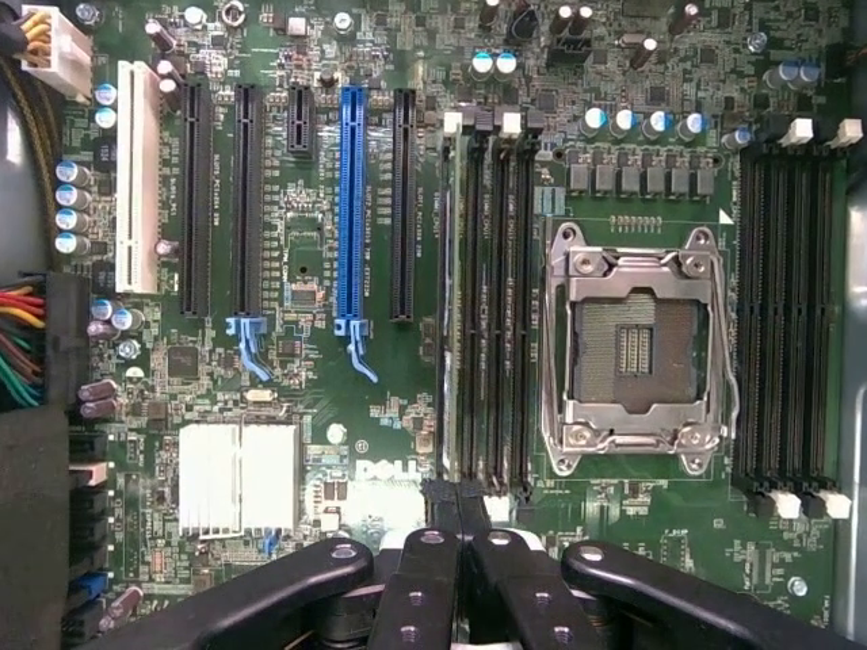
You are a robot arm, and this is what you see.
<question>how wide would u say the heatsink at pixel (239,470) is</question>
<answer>4.4 centimetres</answer>
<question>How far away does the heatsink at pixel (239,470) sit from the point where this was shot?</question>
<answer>20.5 centimetres</answer>
